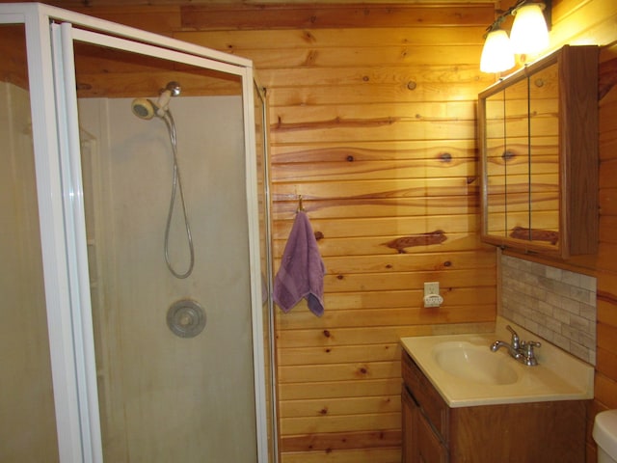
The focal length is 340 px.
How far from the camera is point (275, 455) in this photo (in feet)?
5.70

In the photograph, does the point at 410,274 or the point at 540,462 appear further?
the point at 410,274

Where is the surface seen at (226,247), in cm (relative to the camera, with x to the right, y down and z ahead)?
(-40, 8, 166)

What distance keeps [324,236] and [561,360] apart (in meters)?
1.13

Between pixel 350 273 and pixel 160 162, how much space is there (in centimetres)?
111

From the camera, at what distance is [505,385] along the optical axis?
136 centimetres

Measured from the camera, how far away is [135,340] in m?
1.68

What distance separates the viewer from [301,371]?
1829 mm

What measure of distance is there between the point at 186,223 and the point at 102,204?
0.43m

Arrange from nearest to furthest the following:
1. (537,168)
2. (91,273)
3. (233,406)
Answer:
(91,273)
(537,168)
(233,406)

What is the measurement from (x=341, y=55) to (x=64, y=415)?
1.86 m

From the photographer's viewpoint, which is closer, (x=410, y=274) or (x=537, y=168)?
(x=537, y=168)

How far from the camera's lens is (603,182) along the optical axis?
1181 mm

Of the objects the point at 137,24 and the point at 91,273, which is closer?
the point at 91,273

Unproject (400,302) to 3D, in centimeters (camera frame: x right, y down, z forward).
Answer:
(49, 38, 182)

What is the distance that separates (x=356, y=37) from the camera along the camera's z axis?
68.3 inches

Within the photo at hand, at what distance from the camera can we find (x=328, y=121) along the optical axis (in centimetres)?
175

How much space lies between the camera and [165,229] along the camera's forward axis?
5.61ft

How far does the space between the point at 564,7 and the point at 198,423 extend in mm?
2527

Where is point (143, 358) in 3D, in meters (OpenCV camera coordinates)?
(-0.84, 0.64, 1.72)

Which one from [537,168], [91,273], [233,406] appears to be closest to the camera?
[91,273]

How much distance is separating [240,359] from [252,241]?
0.61m

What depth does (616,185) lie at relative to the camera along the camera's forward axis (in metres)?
1.14
